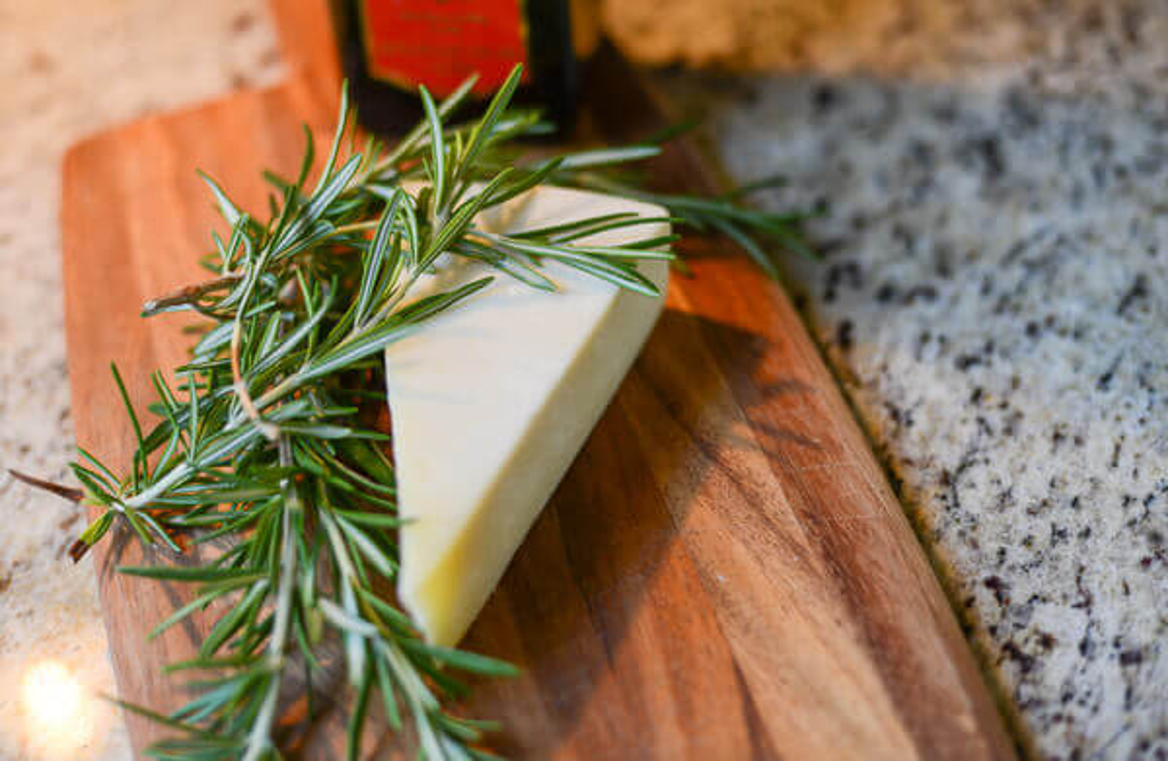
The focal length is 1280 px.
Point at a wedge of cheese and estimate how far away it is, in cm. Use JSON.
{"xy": [503, 407], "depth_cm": 28.8}
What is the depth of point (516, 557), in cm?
30.2
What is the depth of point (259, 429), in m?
0.280
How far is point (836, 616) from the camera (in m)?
0.287
